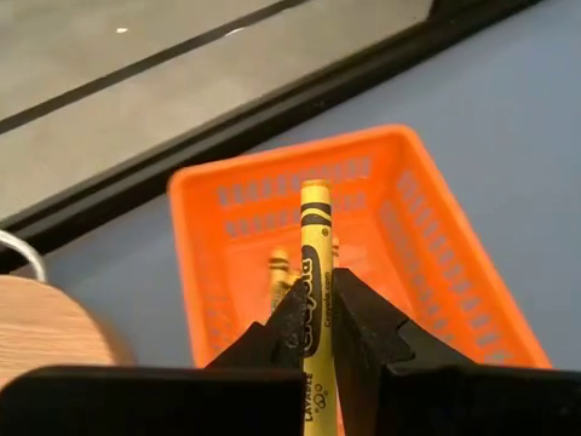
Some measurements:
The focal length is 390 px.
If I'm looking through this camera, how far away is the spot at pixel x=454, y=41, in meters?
0.306

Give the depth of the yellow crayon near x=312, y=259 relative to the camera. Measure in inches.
4.1

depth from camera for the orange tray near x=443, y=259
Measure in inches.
6.7

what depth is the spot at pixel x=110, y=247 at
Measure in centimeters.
21.3

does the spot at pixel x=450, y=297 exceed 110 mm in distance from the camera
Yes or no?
Yes.

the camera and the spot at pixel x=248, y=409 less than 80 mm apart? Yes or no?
Yes.

